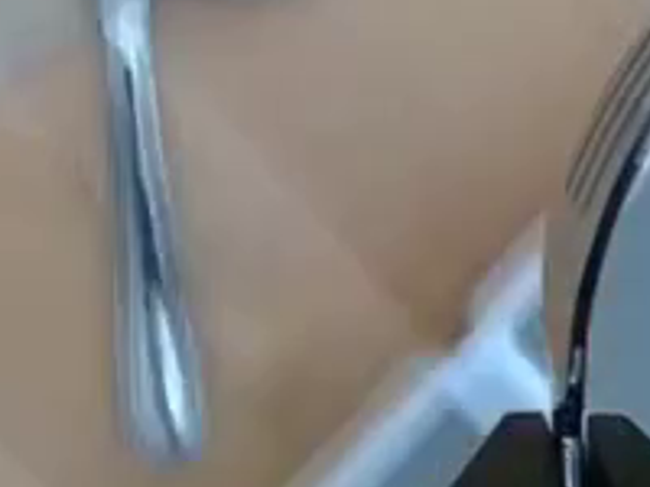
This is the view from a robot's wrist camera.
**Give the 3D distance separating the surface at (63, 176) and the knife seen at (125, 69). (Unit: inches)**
roughly 1.1 inches

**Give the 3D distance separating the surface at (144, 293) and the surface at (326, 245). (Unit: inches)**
roughly 1.8 inches

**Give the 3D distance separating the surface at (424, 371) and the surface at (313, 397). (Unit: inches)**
roughly 1.5 inches

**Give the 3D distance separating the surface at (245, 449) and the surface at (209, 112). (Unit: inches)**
roughly 3.4 inches

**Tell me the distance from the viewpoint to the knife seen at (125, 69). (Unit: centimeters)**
That's 25.6 centimeters.

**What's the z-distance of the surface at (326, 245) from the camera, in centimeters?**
That's 27.4 centimeters.

